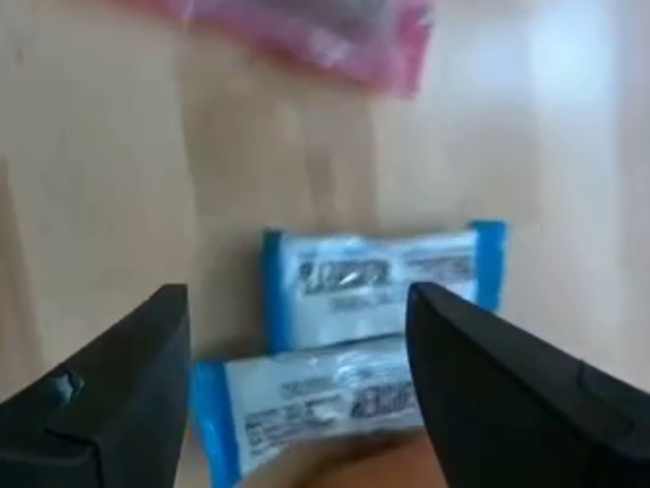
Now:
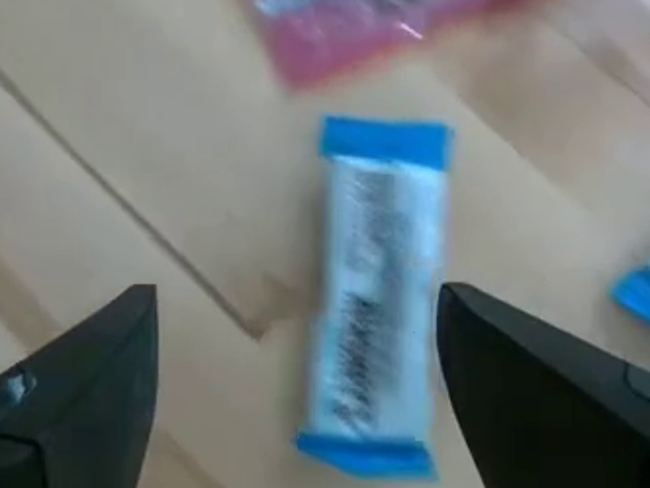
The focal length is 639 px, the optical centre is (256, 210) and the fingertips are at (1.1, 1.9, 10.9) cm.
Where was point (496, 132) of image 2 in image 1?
[185, 147]
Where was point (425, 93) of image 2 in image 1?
[153, 74]
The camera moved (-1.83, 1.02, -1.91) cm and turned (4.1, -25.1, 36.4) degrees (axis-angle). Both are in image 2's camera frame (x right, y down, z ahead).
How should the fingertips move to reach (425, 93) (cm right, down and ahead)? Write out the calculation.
Same point in image 1: (153, 74)
Lens distortion: small
Without the rotation = (153, 74) rotated by (-4.1, 25.1, -36.4) degrees = (372, 119)
Disparity in x = 372 − 425 = -53 px
Pixels from centre = 372 − 256 = 116 px
Depth = (focal length × move right − pixels from centre × move ahead) ÷ disparity = (639 × (-1.83) − 116 × (-1.91)) ÷ (-53) = (-1169.37 − (-221.56)) ÷ (-53) = -947.81 ÷ (-53) = 17.9 cm
Right of the camera = (x − centre x) × depth ÷ focal length = (425 − 256) × 17.9 ÷ 639 = 4.7 cm
Down from the camera = (y − centre y) × depth ÷ focal length = (93 − 210) × 17.9 ÷ 639 = -3.3 cm
Offset = (right, down, depth) − fingertips = (4.7, -3.3, 17.9) − (1.1, 1.9, 10.9) = (3.6, -5.2, 7.0) cm
Between the fingers? no
